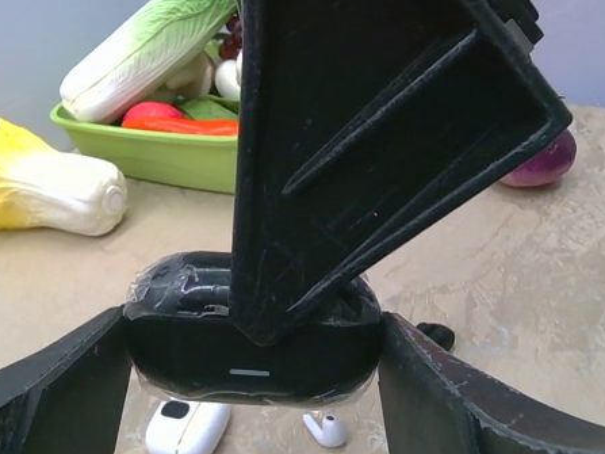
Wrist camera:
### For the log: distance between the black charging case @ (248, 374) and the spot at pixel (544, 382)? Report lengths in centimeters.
approximately 26.2 cm

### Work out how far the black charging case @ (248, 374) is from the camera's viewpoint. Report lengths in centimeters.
approximately 12.9 cm

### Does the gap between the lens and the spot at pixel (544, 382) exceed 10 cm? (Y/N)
Y

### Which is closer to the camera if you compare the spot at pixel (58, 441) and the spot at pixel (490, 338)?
the spot at pixel (58, 441)

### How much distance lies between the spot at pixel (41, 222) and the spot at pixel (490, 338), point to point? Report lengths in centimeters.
approximately 44.4 cm

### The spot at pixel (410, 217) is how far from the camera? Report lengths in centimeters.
approximately 11.1 cm

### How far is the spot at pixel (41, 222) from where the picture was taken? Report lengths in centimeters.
approximately 53.7 cm

